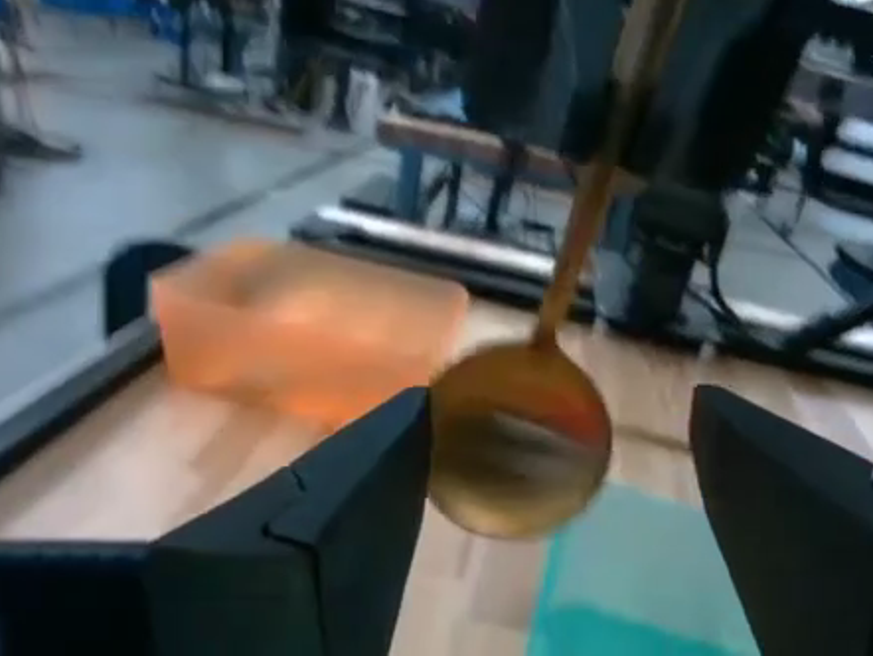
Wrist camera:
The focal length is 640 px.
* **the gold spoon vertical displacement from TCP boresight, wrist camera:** 0.6 centimeters down.
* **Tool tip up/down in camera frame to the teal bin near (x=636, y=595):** Down.
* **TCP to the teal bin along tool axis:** 14.6 centimeters.
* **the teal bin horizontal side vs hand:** Right.
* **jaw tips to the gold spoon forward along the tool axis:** 0.6 centimeters.
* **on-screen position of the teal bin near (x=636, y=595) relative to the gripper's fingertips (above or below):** Below.
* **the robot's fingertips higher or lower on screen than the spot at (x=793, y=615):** Higher.
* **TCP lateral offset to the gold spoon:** 0.8 centimeters left.
